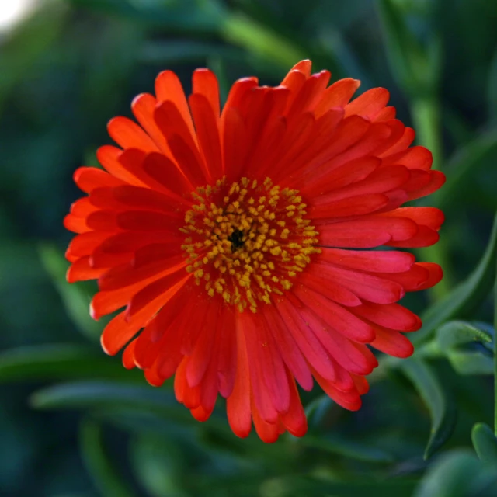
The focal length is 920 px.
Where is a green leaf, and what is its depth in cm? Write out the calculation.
Position in the image: (119, 400)
Opposite edges: (35, 392), (224, 420)
Span in the image = sqrt((224 - 35)^2 + (420 - 392)^2) = 191 px
Physical span: about 3.1 cm
Distance from the camera = focal length * physical span / span in the image = 920 * 3.1 / 191 = 14.9 cm
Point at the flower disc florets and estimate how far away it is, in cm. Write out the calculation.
Position in the image: (247, 240)
Opposite edges: (183, 249), (315, 231)
Span in the image = sqrt((315 - 183)^2 + (249 - 231)^2) = 133 px
Physical span: about 1.9 cm
Distance from the camera = focal length * physical span / span in the image = 920 * 1.9 / 133 = 13.1 cm
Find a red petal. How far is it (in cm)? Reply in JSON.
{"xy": [368, 103], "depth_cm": 11.2}
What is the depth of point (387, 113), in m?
0.11
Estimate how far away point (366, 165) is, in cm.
11.2
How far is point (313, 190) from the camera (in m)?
0.12
